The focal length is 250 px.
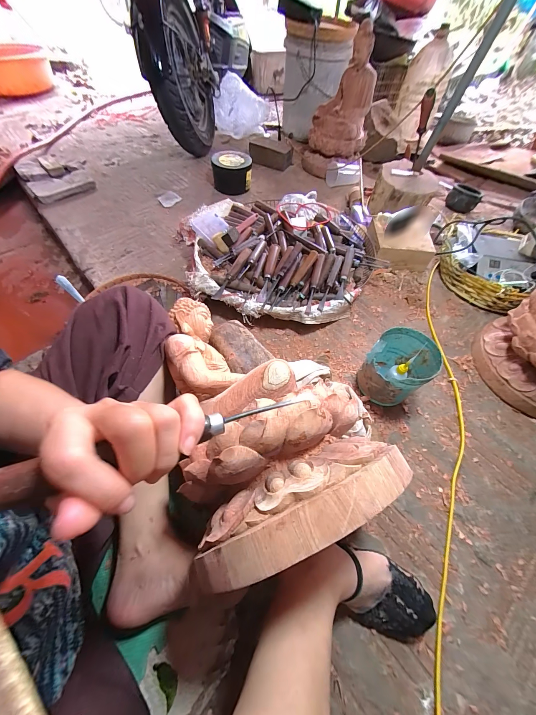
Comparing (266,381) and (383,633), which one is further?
(383,633)

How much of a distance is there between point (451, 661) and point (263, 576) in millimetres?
361

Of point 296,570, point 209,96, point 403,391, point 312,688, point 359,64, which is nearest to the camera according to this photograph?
point 312,688

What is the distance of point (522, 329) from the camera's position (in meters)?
0.492

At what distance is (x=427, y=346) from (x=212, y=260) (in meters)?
0.530

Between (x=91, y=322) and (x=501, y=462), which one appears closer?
(x=91, y=322)

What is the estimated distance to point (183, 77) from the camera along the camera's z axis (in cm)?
97.0

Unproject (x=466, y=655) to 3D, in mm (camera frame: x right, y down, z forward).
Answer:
(258, 388, 332)

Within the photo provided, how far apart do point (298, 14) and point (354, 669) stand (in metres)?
2.008

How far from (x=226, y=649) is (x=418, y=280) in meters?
0.846

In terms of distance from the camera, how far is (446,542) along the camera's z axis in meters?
0.398

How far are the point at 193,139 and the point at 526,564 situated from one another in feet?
5.018

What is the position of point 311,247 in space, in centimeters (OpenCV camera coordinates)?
(11.5, -29.0, 66.9)

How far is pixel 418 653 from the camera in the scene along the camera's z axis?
1.082 feet

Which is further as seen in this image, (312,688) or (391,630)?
(391,630)

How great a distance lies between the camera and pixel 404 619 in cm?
32.3

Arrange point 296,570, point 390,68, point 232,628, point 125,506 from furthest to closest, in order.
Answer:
point 390,68 > point 232,628 > point 296,570 > point 125,506

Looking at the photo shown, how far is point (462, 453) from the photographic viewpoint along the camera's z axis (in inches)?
18.59

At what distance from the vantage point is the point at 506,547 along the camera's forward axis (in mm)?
397

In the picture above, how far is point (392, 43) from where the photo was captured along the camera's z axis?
123.4 cm

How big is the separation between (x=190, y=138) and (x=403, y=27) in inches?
60.33

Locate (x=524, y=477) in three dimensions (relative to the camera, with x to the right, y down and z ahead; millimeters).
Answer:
(457, 214, 452)

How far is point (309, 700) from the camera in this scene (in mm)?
195
